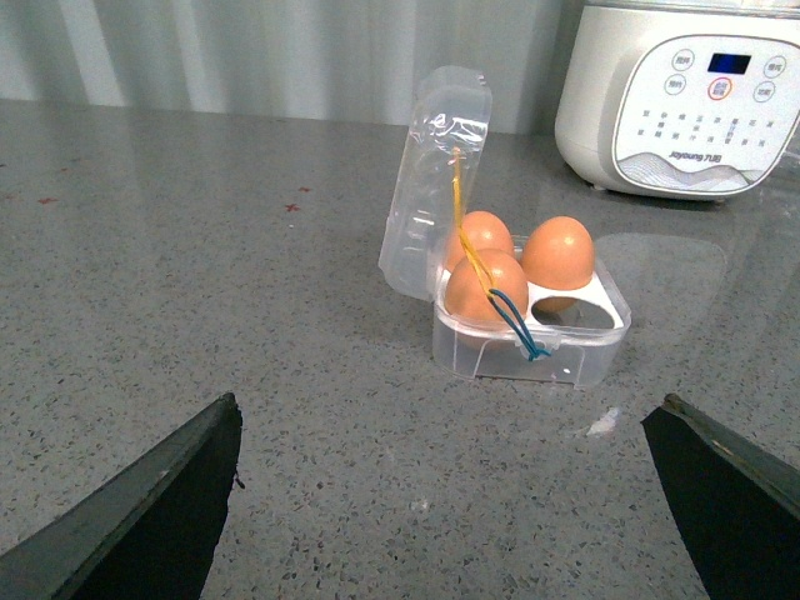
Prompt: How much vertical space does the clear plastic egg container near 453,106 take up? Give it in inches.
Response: 5.5 inches

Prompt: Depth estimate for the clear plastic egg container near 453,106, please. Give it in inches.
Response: 7.3 inches

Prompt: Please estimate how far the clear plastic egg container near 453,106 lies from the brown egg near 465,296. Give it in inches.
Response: 3.5 inches

